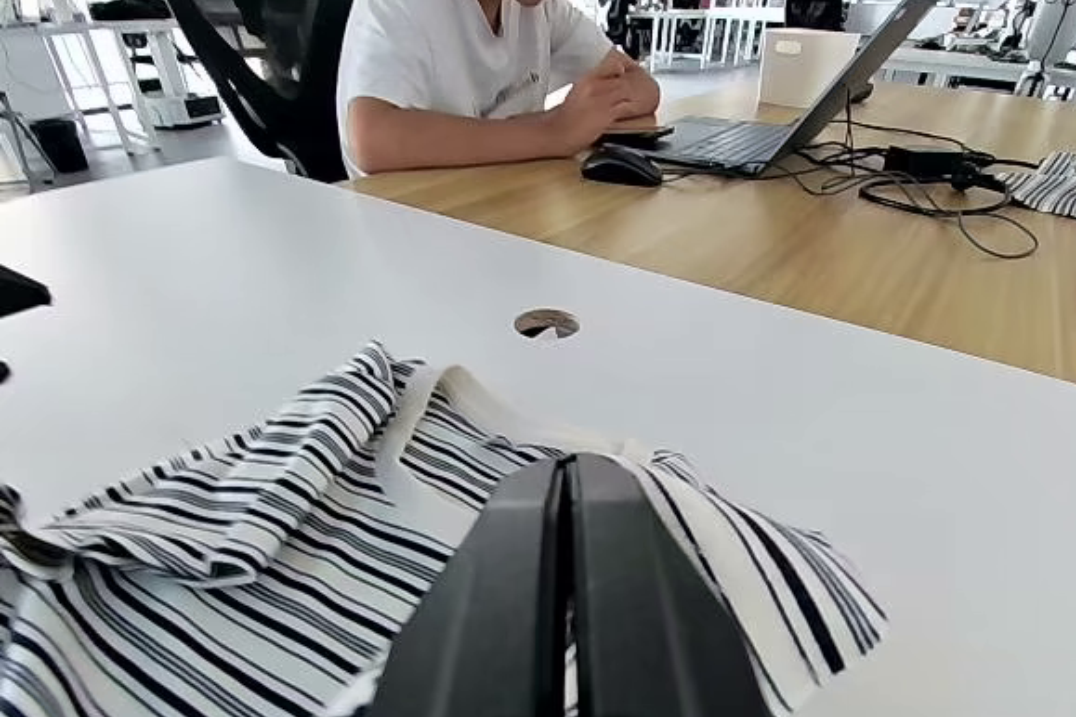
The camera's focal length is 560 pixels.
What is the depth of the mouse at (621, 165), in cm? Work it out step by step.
Actual span ≈ 9.0 cm
Edge pixels: (584, 162), (658, 169)
Span in pixels = √((658 - 584)² + (169 - 162)²) = 74 px
Distance from the camera = focal length · actual span / span in pixels = 560 · 9.0 / 74 = 68.1 cm
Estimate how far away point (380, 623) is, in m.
0.191
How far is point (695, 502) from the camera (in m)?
0.191
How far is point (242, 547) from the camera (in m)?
0.204
